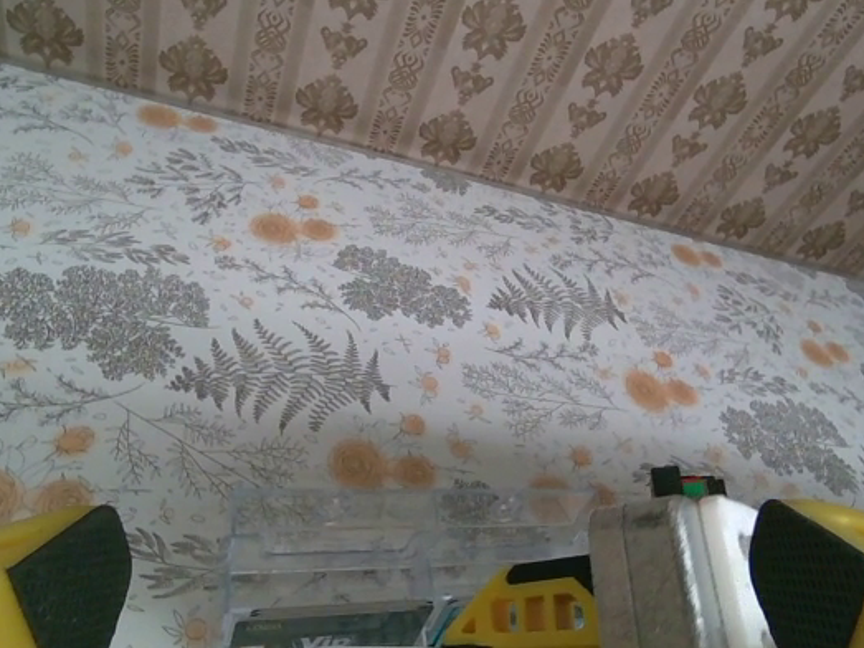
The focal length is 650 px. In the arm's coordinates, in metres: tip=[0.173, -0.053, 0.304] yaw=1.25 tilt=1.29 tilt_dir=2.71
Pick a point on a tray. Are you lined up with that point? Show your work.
Tray: pixel (387, 538)
Where the gripper would land if lowered straight down: below the picture
Gap right in the picture: about 0.076 m
Gap up in the picture: about 0.149 m
Picture right, in the arm's axes = (cos(yaw), sin(yaw)) = (cos(1.25), sin(1.25)) = (0.315, 0.949)
Picture up, in the arm's axes = (-sin(yaw), cos(yaw)) = (-0.949, 0.315)
Move = gap right * picture right + gap up * picture up = 0.076 * (0.315, 0.949) + 0.149 * (-0.949, 0.315) = (-0.117, 0.119) m
Goal = tip + move = (0.173, -0.053) + (-0.117, 0.119) = (0.056, 0.066) m
Length of the move = sqrt((-0.117)^2 + 0.119^2) = 0.167 m
Lined up (within 0.02 m)? 0.167 >= 0.02, so no
